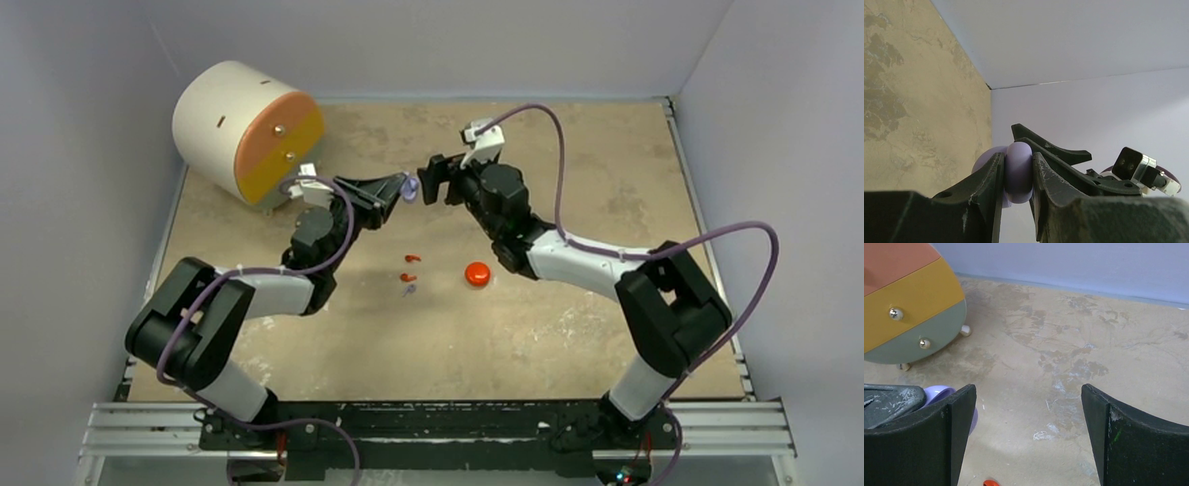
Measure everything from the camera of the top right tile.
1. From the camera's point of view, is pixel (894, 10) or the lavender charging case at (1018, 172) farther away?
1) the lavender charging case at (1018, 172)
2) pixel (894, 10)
2)
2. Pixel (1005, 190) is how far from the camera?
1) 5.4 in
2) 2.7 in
1)
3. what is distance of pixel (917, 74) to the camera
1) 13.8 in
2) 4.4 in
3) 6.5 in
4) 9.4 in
1)
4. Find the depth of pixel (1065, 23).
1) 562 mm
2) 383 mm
1)
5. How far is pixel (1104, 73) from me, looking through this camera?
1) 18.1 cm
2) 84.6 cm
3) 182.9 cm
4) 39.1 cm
2)
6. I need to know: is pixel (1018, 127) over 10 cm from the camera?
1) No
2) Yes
2)
